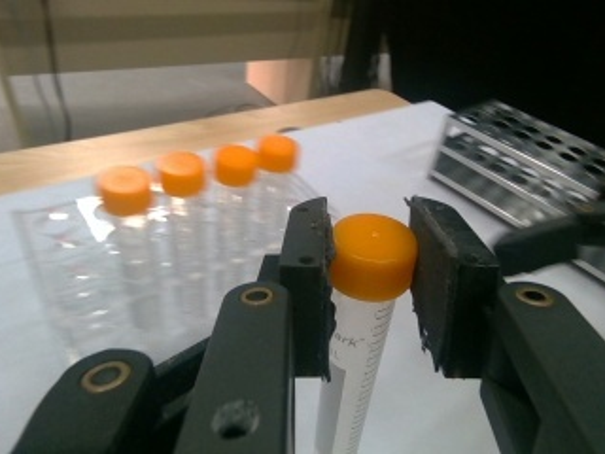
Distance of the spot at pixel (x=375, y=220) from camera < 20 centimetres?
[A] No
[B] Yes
[B]
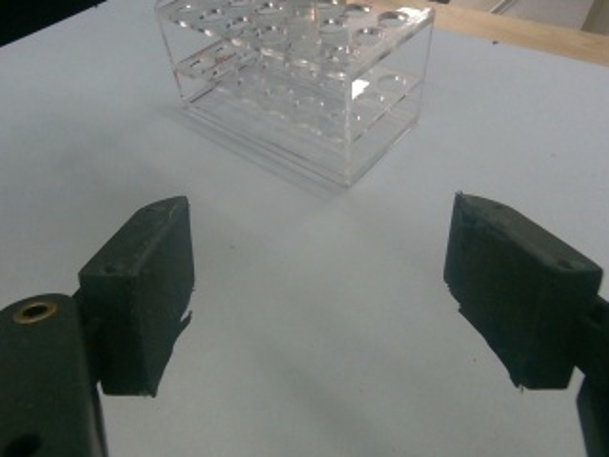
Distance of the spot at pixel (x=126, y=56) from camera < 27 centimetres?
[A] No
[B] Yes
[A]
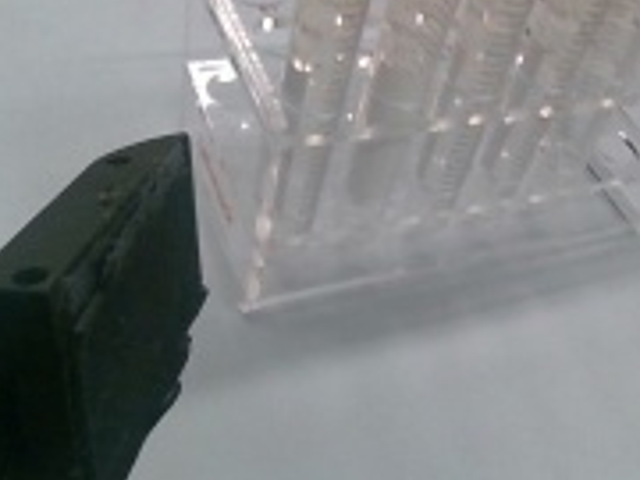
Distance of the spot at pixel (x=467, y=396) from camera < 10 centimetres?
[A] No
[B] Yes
[A]
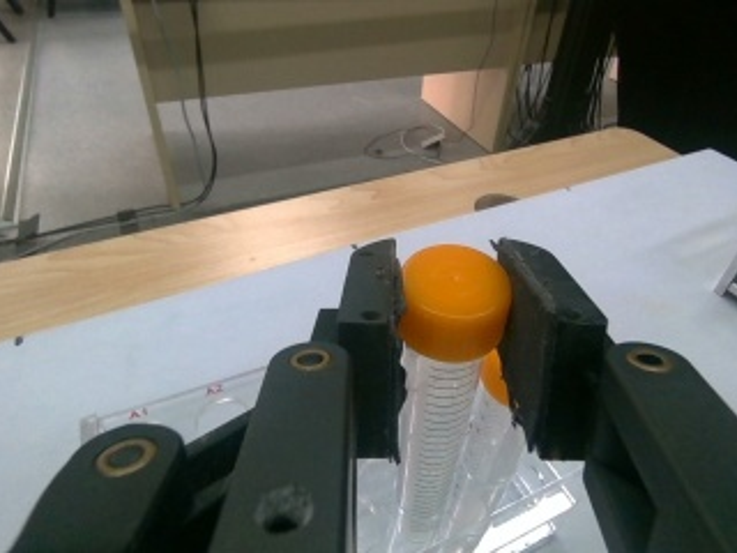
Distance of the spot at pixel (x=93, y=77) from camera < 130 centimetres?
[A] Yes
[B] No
[B]
